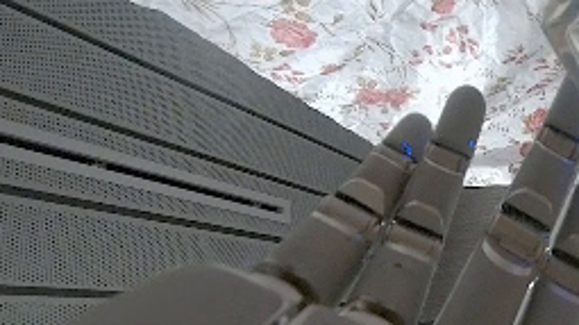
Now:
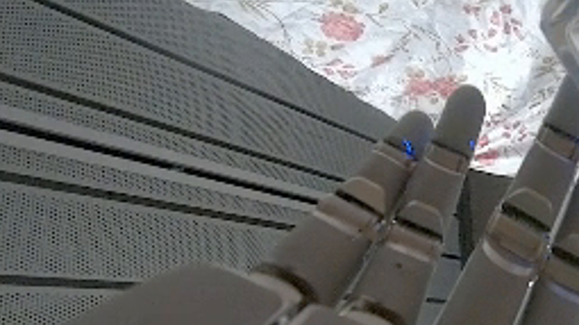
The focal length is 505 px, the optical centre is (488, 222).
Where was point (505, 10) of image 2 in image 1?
[462, 30]
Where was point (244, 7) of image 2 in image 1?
[187, 7]
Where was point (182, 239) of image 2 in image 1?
[103, 241]
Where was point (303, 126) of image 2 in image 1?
[241, 123]
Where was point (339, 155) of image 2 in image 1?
[279, 155]
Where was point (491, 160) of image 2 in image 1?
hidden
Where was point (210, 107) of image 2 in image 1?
[138, 100]
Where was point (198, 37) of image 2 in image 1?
[127, 24]
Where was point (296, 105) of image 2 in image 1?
[234, 101]
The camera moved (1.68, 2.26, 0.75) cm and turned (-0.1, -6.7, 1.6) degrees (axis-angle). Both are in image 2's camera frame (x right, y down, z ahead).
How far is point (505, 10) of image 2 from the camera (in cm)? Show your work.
Same point in image 1: (462, 30)
Lens distortion: small, but non-square pixels can throw off triangulation
Depth ≈ 72.2 cm
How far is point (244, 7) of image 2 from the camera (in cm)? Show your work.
Same point in image 1: (187, 7)
Lens distortion: small, but non-square pixels can throw off triangulation
Depth ≈ 71.4 cm
